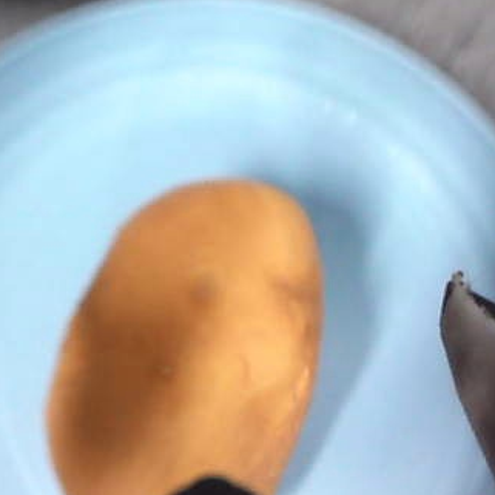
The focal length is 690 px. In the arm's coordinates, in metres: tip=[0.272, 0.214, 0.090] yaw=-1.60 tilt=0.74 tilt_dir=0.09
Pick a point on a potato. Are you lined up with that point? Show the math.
Potato: at (187, 367)
Where the gripper would land, going straight down: (209, 314)
Offset right in the image ≈ -0.005 m
Offset up in the image ≈ -0.011 m
Image right, in the arm's axes = (cos(yaw), sin(yaw)) = (cos(-1.60), sin(-1.60)) = (-0.029, -1.000)
Image up, in the arm's axes = (-sin(yaw), cos(yaw)) = (1.000, -0.029)
Move = offset right × image right + offset up × image up = -0.005 × (-0.029, -1.000) + (-0.011) × (1.000, -0.029) = (-0.011, 0.005) m
New position = tip + move = (0.272, 0.214) + (-0.011, 0.005) = (0.261, 0.219) m
Distance to move = √((-0.011)² + 0.005²) = 0.012 m
Lined up (within 0.02 m)? 0.012 < 0.02, so yes
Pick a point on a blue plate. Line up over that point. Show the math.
Blue plate: at (133, 97)
Where the gripper would land, going straight down: (209, 314)
Offset right in the image ≈ -0.028 m
Offset up in the image ≈ 0.074 m
Image right, in the arm's axes = (cos(yaw), sin(yaw)) = (cos(-1.60), sin(-1.60)) = (-0.029, -1.000)
Image up, in the arm's axes = (-sin(yaw), cos(yaw)) = (1.000, -0.029)
Move = offset right × image right + offset up × image up = -0.028 × (-0.029, -1.000) + 0.074 × (1.000, -0.029) = (0.075, 0.026) m
New position = tip + move = (0.272, 0.214) + (0.075, 0.026) = (0.347, 0.240) m
Distance to move = √(0.075² + 0.026²) = 0.079 m
Already lined up (within 0.02 m)? 0.079 ≥ 0.02, so no
